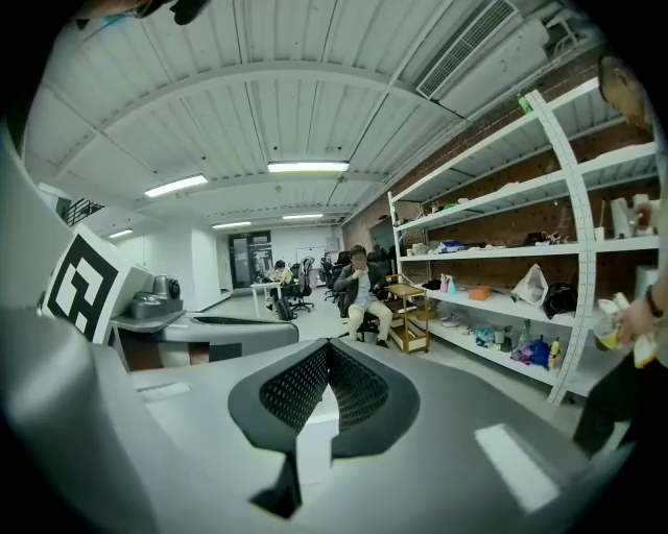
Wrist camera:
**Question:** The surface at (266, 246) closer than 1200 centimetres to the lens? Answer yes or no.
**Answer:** yes

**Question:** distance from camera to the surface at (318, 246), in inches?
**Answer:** 215.7 inches

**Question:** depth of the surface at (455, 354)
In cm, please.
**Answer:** 120.6 centimetres

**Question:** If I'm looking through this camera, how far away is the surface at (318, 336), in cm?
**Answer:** 212.4 centimetres

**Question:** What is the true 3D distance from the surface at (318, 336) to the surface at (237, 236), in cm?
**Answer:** 496.5 centimetres

